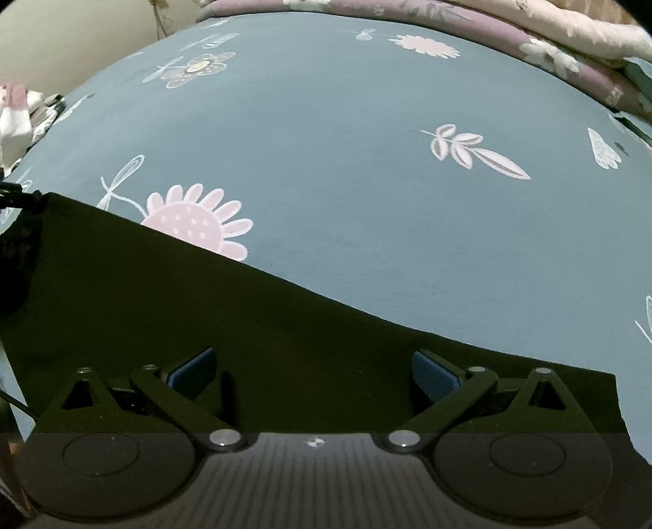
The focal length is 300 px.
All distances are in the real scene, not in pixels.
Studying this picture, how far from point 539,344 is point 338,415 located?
0.15 m

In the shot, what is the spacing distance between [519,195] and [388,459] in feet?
0.93

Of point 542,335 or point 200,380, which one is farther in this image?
point 542,335

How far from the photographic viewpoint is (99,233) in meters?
0.22

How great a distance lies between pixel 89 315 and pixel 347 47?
59.1 cm

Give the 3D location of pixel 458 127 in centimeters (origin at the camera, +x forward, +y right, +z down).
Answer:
(29.3, 16.2, -17.9)

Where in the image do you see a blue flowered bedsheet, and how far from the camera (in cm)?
(366, 183), 25.3 cm

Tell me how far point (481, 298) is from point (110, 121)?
624 millimetres

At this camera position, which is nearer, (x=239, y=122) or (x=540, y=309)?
(x=540, y=309)

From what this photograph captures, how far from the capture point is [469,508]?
0.03m

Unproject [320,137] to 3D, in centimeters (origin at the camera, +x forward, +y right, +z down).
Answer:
(29.4, 0.2, -15.2)

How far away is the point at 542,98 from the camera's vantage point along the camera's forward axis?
35.5 centimetres

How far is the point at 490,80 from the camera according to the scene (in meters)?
0.38

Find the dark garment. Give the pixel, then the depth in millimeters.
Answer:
[203,325], 176 millimeters

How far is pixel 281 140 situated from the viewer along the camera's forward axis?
0.30 meters

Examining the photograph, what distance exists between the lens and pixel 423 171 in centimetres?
25.7

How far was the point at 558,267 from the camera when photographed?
0.20 meters

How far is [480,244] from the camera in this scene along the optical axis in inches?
8.37

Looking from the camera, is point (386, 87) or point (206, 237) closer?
point (206, 237)
